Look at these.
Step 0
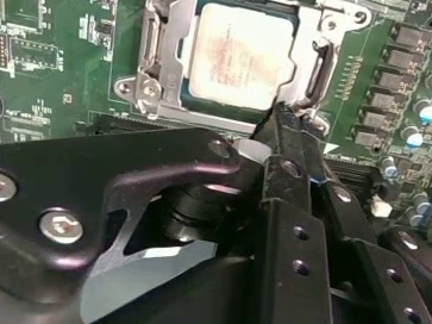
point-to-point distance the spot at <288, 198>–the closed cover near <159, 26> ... 0.118 metres.
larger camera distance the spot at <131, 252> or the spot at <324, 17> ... The spot at <324, 17>.
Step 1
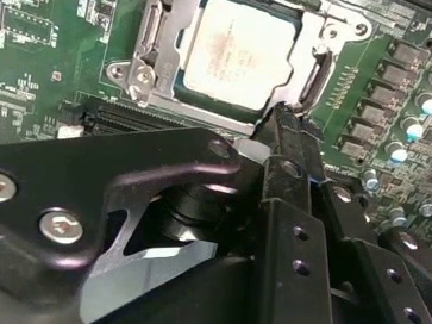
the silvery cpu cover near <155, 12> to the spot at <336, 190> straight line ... 0.112 metres.
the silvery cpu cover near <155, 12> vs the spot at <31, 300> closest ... The spot at <31, 300>.
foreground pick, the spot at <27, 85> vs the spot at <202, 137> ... The spot at <202, 137>.
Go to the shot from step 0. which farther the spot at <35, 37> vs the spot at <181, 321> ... The spot at <35, 37>.
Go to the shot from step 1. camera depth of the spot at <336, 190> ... 0.124 metres.
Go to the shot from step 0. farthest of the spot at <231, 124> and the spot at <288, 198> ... The spot at <231, 124>.
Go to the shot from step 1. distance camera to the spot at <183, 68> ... 0.206 metres.
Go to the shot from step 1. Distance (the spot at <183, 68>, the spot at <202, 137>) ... 0.103 metres.
